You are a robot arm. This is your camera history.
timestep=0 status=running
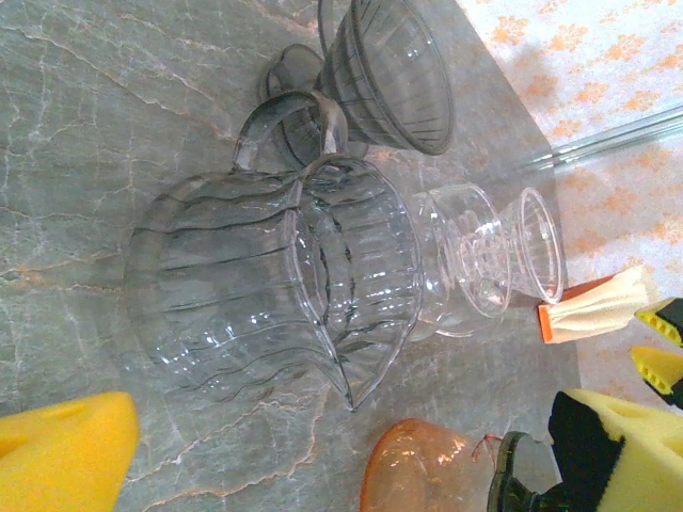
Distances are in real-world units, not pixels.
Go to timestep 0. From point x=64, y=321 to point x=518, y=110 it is 74.8 cm.
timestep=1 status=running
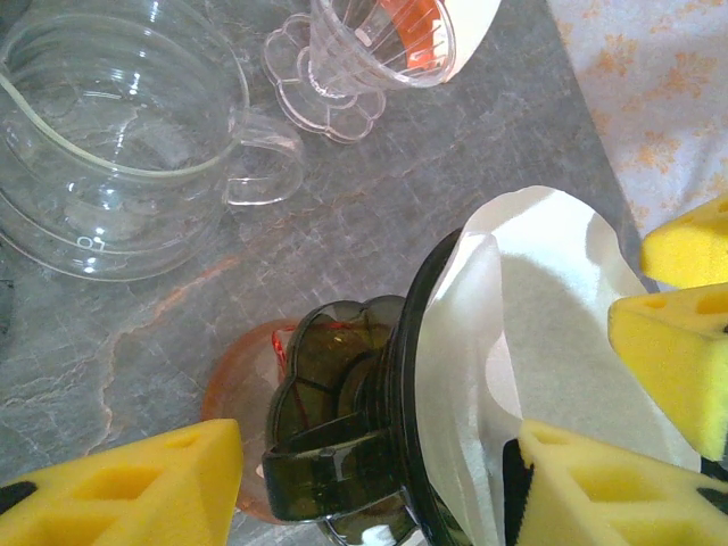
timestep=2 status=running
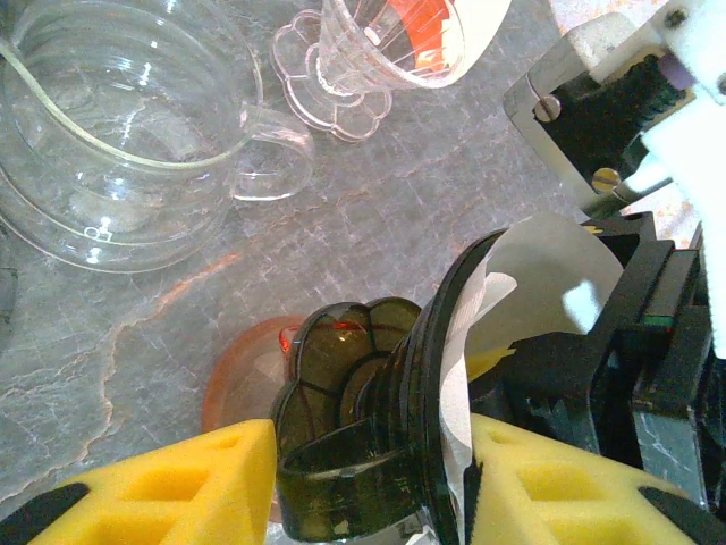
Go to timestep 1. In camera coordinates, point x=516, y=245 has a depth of 12.6 cm.
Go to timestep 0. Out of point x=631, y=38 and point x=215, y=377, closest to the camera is point x=215, y=377.
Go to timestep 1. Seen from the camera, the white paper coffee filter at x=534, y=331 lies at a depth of 14.8 cm.
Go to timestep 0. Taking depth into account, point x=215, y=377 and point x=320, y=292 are 9.1 cm apart.
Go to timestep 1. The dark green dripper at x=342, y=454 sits 8.8 cm from the camera.
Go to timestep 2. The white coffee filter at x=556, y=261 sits 12.8 cm from the camera.
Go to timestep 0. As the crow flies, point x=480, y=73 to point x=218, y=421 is 59.2 cm.
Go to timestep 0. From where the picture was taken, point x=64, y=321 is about 16.1 cm away.
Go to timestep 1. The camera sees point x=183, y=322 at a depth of 23.0 cm.
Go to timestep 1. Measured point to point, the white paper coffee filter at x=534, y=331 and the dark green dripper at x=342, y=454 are 8.7 cm apart.
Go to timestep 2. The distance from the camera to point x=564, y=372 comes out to 9.6 cm.
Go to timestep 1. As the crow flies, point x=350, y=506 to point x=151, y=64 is 26.5 cm.
